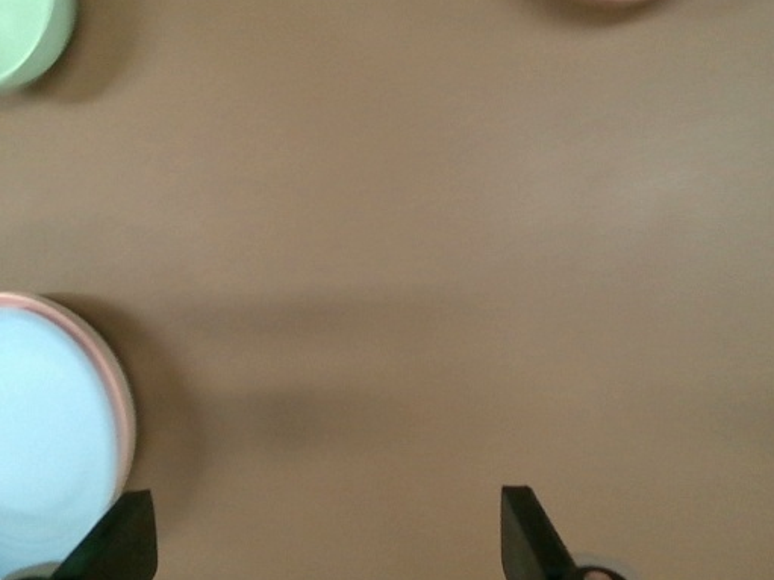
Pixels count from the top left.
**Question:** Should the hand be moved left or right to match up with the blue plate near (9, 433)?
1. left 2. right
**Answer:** 1

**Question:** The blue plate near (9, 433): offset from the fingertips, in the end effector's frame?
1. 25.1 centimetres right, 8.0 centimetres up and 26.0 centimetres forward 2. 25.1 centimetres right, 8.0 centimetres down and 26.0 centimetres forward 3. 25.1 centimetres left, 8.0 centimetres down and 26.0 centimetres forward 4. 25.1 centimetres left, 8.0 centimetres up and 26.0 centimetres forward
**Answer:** 3

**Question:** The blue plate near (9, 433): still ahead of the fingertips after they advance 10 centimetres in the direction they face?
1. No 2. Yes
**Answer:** 2

